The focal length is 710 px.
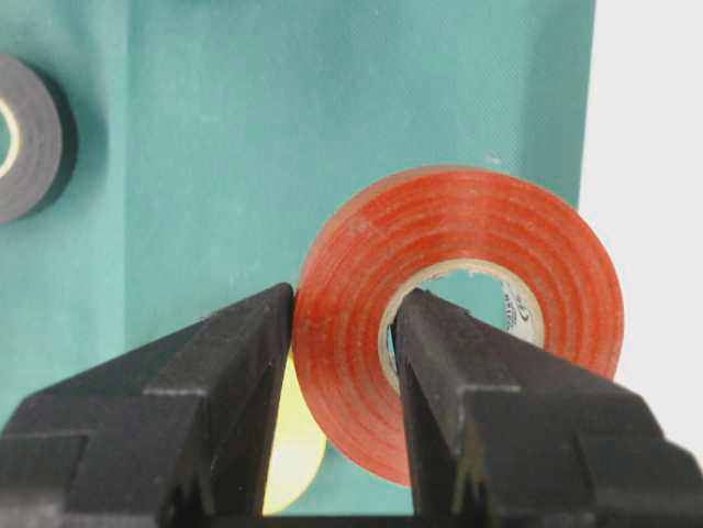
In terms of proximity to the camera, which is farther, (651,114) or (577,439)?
(651,114)

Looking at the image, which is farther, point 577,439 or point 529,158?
point 529,158

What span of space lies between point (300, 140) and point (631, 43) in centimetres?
12.7

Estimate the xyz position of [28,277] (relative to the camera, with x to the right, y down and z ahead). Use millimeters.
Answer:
(-122, 1, 272)

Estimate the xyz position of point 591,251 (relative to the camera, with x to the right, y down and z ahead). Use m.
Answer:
(0.050, -0.005, 0.146)

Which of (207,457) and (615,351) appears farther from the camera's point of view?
(615,351)

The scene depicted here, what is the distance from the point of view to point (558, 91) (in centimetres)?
26.8

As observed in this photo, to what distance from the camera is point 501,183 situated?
143 millimetres

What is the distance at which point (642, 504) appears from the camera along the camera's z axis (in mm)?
75

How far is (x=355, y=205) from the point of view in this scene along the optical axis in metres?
0.14

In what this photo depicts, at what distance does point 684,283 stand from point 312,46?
172mm

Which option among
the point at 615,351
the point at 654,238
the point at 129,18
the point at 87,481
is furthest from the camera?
the point at 654,238

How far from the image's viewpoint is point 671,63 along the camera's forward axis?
0.872 ft

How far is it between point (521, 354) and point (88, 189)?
0.690ft

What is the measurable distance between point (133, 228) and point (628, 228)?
19.1 centimetres

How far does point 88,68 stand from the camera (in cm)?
25.9

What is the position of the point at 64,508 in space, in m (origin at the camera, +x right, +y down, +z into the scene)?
(-0.031, 0.026, 0.079)

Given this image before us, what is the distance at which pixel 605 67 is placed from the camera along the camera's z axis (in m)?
0.26

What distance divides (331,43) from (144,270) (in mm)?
110

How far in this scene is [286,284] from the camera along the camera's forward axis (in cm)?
15.2

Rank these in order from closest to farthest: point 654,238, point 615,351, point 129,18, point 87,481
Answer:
point 87,481, point 615,351, point 129,18, point 654,238

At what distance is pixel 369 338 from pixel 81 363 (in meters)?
0.17

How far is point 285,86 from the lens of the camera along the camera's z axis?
26.3cm
